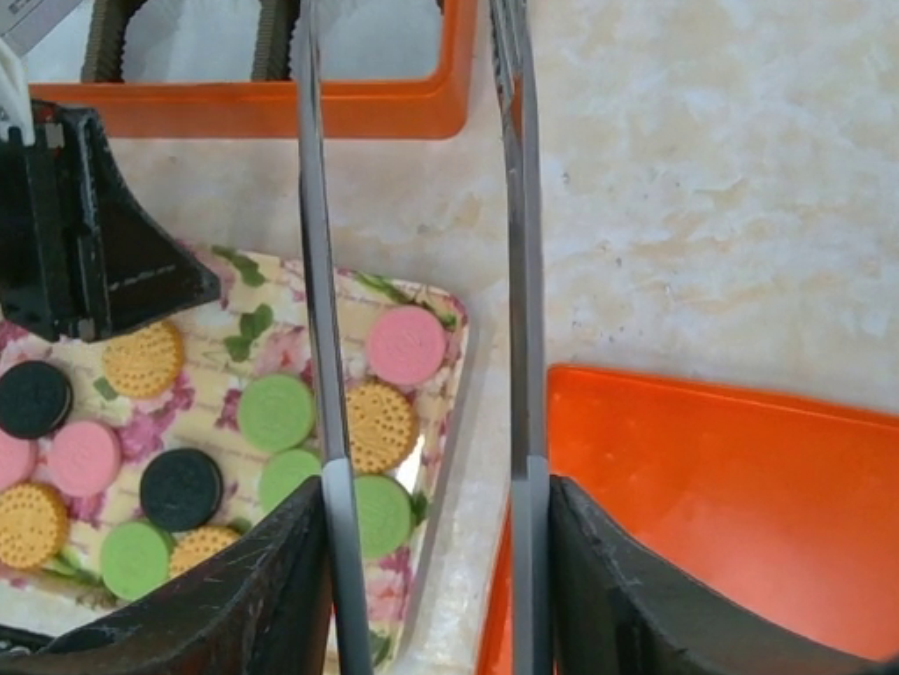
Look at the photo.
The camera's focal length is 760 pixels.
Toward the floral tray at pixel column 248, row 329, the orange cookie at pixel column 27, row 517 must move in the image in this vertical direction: up.
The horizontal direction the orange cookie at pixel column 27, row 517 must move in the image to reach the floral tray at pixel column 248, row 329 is right.
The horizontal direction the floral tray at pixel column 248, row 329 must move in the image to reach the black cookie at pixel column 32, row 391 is left.
